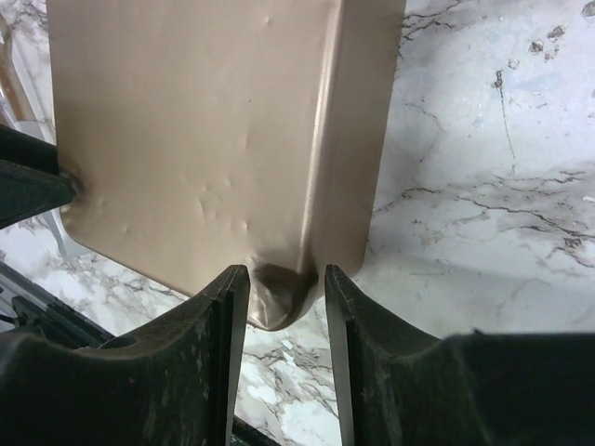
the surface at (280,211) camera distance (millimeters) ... 142
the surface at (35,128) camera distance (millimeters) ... 381
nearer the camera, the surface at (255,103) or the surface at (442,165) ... surface at (255,103)
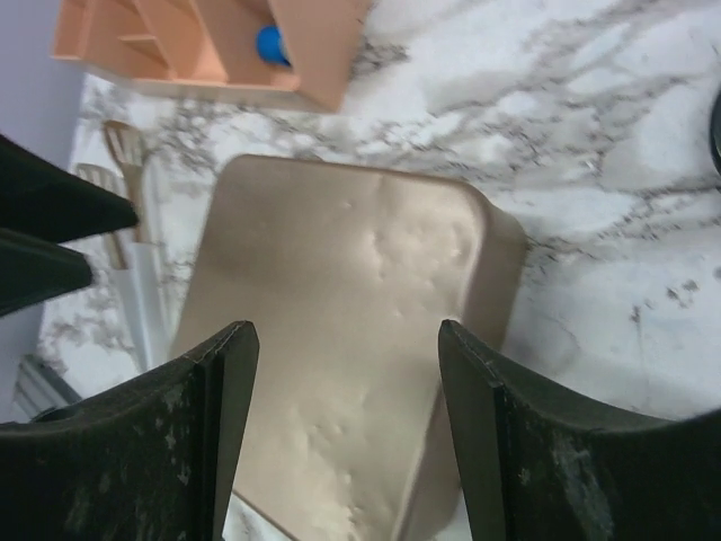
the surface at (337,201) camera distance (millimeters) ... 222
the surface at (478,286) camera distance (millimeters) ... 178
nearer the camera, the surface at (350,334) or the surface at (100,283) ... surface at (350,334)
